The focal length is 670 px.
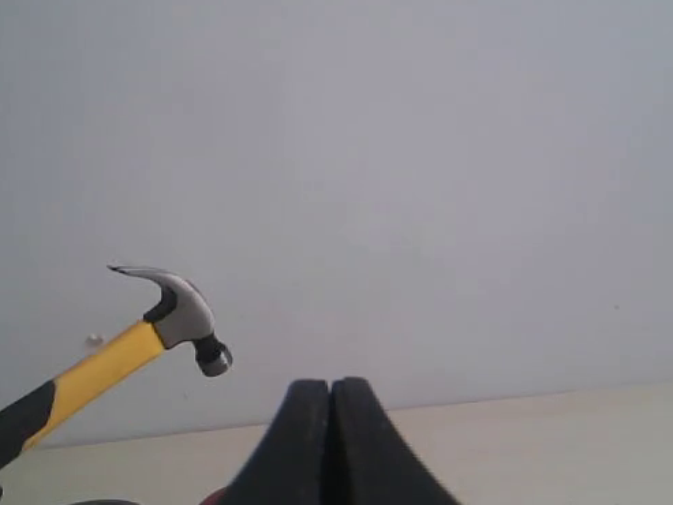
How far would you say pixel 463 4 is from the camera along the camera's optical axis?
0.576 meters

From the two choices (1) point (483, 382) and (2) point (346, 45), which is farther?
(1) point (483, 382)

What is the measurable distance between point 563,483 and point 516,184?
25.6 cm

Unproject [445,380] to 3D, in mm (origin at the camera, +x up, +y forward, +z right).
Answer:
(-130, 692, 111)

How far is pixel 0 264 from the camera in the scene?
740 millimetres

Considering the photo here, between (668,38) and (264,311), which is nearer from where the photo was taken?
(668,38)

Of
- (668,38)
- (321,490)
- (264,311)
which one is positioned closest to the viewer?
(321,490)

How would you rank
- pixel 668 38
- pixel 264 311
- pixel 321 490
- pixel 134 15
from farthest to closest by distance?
1. pixel 264 311
2. pixel 134 15
3. pixel 668 38
4. pixel 321 490

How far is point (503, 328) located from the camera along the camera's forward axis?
2.180 ft

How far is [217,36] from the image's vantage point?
62.0 centimetres

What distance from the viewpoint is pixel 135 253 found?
708 mm

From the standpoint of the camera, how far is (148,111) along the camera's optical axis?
654 mm

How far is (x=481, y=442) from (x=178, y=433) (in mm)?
348

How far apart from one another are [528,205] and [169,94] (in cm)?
35.5

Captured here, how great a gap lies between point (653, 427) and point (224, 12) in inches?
20.58

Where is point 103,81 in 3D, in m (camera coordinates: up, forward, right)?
(0.167, 0.652, -0.228)

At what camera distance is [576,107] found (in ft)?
1.933

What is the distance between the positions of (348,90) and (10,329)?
1.555 feet

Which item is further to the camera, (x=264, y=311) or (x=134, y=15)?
(x=264, y=311)

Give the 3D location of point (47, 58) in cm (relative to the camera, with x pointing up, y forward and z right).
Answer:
(19.0, 65.4, -28.3)

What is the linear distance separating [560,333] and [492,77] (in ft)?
0.831

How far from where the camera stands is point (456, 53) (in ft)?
1.937

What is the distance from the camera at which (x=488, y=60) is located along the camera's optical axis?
1.929 ft
